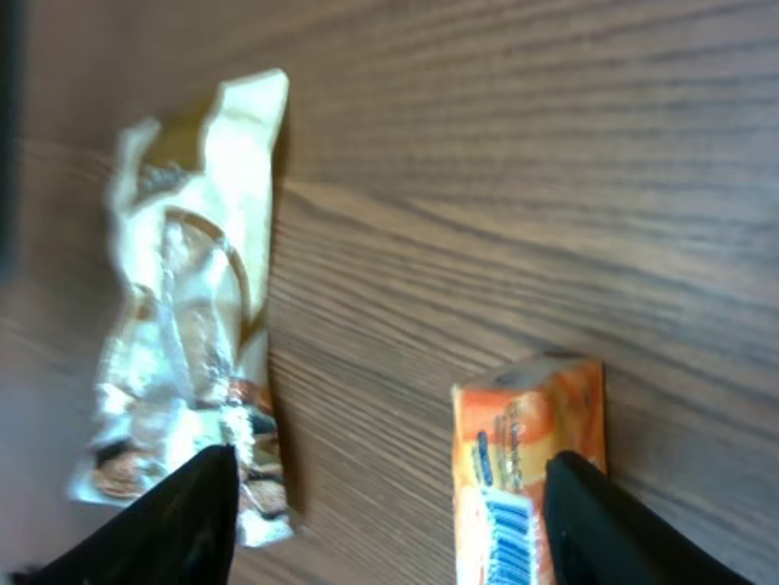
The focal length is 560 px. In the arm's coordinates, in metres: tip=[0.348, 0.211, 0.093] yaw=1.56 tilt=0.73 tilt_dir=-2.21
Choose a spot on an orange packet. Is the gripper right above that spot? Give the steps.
Orange packet: at (530, 414)
Going straight down, the gripper lands at: (523, 409)
Gap right in the image ≈ 0.001 m
Gap up in the image ≈ 0.000 m
Image right, in the arm's axes = (cos(yaw), sin(yaw)) = (cos(1.56), sin(1.56)) = (0.011, 1.000)
Image up, in the arm's axes = (-sin(yaw), cos(yaw)) = (-1.000, 0.011)
Move = gap right · image right + gap up · image up = 0.001 · (0.011, 1.000) + 0.000 · (-1.000, 0.011) = (0.000, 0.001) m
Target = tip + move = (0.348, 0.211) + (0.000, 0.001) = (0.348, 0.212) m
Length of the move = √(0.000² + 0.001²) = 0.001 m
Lined up (within 0.02 m)? 0.001 < 0.02, so yes
